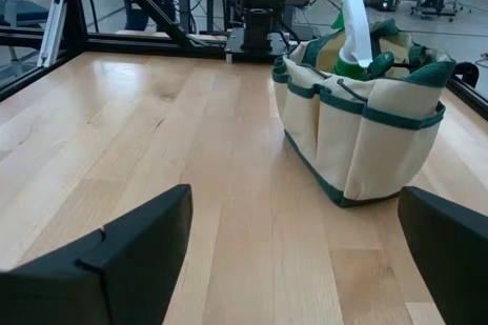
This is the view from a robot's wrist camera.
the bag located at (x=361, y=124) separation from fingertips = 7.4in
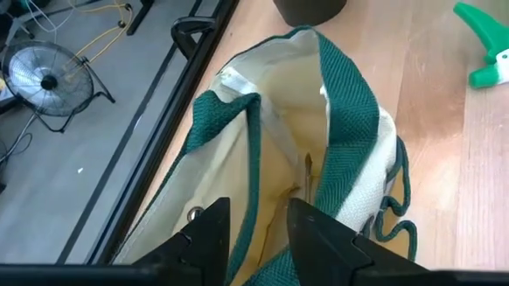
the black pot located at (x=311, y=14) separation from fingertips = 12.0in
